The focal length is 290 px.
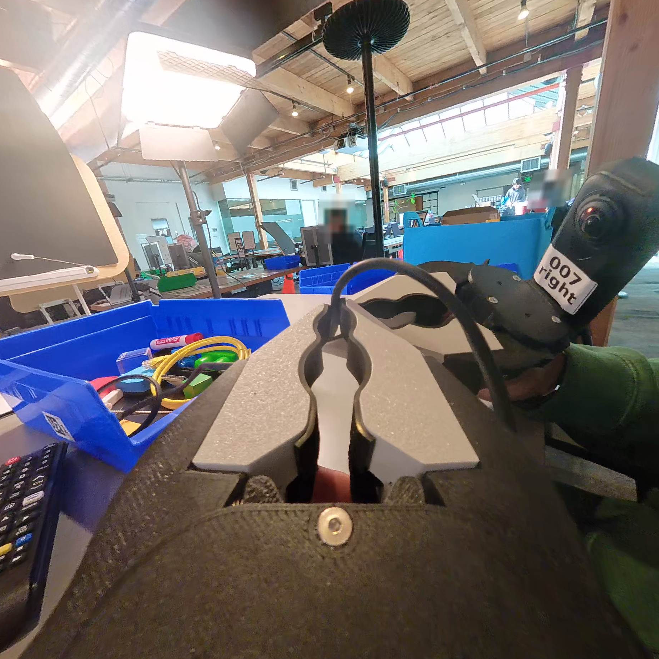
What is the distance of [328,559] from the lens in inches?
1.81

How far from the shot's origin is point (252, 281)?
87.62 inches

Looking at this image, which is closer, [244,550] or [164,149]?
[244,550]

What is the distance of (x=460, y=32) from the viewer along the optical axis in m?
3.648

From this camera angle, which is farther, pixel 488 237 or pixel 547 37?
pixel 547 37

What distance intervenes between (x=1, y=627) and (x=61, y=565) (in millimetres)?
39

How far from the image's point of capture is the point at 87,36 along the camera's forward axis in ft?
7.630

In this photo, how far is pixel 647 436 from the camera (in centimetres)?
22.1

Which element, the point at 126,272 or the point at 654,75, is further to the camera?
the point at 126,272

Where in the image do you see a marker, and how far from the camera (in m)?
(175,340), 0.444 m

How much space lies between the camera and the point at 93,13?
2.160 m

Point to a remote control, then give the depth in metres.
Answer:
(18, 509), 0.199 metres

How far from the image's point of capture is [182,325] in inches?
18.00

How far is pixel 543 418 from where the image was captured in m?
0.240

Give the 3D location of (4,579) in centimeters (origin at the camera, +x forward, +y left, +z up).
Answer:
(15.6, 17.6, -13.5)

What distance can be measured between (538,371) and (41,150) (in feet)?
2.628

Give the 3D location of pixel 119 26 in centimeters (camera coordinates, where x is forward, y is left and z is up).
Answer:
(221.1, 157.6, 226.1)

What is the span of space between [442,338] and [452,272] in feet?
0.226

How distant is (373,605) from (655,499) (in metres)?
0.236
